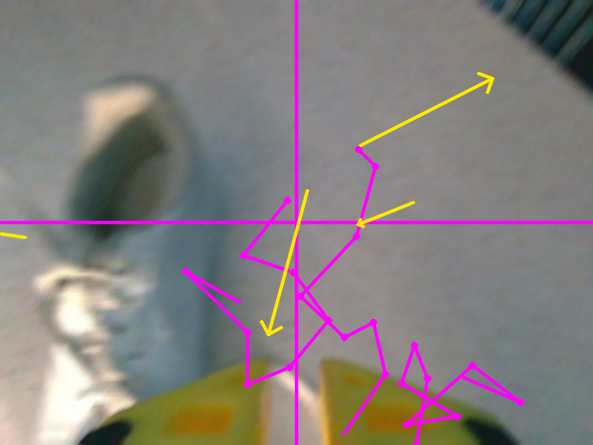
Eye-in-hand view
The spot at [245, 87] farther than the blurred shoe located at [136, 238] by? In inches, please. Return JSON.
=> {"estimate_in": 7.0}
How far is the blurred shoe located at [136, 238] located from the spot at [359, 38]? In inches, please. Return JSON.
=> {"estimate_in": 12.3}
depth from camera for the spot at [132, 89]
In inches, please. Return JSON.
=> {"estimate_in": 8.1}
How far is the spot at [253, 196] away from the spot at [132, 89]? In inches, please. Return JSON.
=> {"estimate_in": 5.1}
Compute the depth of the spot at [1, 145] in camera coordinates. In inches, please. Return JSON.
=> {"estimate_in": 12.7}
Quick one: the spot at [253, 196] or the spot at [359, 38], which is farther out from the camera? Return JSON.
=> {"estimate": "spot at [359, 38]"}
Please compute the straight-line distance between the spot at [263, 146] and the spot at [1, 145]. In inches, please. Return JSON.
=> {"estimate_in": 8.6}
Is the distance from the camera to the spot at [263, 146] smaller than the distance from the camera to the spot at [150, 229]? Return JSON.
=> {"estimate": false}
